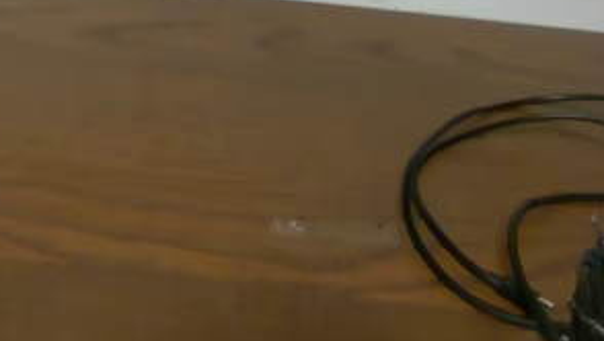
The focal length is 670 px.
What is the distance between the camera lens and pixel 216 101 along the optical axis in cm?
44.8

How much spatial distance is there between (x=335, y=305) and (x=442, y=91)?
23.0 centimetres

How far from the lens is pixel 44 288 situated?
0.304 m

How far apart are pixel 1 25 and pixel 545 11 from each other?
468mm

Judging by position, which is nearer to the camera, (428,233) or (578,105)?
(428,233)

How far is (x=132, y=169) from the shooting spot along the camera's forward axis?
38.0 cm

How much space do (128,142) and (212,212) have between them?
0.079m

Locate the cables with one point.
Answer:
[561,192]

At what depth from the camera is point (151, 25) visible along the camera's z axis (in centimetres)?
52.5

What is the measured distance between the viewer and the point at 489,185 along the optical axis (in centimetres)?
41.5

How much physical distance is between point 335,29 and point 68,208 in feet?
0.977

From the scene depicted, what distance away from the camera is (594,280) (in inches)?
3.89

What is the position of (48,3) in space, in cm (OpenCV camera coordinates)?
(-21.7, -14.2, 53.8)

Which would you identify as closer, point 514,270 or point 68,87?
point 514,270

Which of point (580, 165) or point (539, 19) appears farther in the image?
point (539, 19)

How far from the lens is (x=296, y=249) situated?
34.8cm

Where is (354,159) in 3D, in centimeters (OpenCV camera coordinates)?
(3.1, -0.8, 41.7)

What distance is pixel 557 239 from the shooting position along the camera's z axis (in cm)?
38.5
